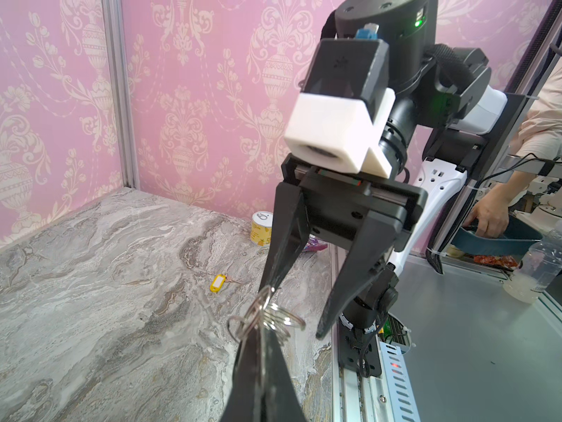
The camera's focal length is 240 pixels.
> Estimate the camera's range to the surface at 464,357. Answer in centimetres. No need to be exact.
48
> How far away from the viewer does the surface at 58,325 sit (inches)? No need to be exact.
15
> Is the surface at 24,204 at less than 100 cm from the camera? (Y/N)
Y
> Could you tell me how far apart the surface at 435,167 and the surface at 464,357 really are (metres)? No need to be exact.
0.34
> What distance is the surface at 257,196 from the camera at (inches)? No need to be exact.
31
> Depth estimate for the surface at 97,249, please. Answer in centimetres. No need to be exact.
52
